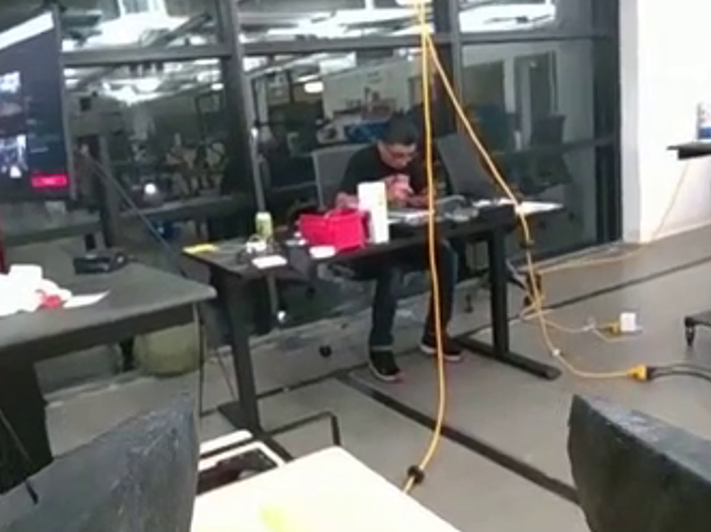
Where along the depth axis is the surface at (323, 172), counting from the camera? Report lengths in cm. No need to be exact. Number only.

389

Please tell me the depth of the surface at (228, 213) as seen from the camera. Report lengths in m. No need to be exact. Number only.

4.20

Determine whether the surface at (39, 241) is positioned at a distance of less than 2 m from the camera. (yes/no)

No.

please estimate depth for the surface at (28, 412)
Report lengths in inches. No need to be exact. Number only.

45

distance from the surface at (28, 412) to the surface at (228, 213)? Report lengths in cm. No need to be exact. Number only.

311

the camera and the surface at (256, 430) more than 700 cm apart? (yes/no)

No.

